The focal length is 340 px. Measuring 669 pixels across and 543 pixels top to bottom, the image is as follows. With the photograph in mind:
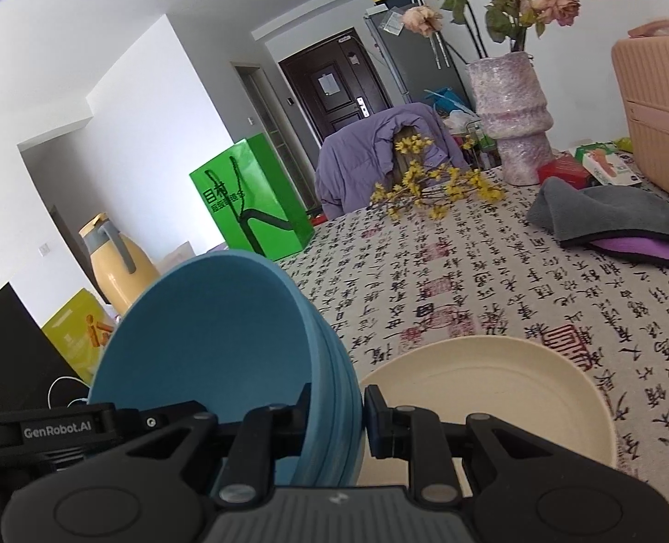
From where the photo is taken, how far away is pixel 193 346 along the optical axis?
0.583ft

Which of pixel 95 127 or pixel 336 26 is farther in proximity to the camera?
pixel 336 26

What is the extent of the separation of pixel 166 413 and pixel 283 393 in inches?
2.47

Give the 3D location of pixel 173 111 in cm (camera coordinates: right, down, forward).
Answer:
(-143.7, -148.4, 263.1)

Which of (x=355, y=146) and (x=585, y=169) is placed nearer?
(x=585, y=169)

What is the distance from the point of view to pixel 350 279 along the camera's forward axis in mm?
508

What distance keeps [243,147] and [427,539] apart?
69.8 centimetres

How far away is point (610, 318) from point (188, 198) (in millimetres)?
3339

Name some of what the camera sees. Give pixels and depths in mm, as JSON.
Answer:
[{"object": "bowls", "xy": [228, 348], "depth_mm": 180}, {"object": "vase", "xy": [515, 117], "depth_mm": 472}, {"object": "cream plate", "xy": [501, 385], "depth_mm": 216}]

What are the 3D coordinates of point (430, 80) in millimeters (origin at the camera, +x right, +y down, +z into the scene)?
(814, -1702, 2602)

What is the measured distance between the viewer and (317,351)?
0.333 ft

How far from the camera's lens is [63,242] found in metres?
2.29

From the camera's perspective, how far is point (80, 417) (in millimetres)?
102

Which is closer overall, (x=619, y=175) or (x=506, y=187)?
(x=619, y=175)

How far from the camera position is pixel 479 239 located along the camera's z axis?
1.450 ft

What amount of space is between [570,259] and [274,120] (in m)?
4.05

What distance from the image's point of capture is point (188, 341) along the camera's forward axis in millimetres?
177

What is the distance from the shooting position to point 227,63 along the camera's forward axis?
300.4 centimetres
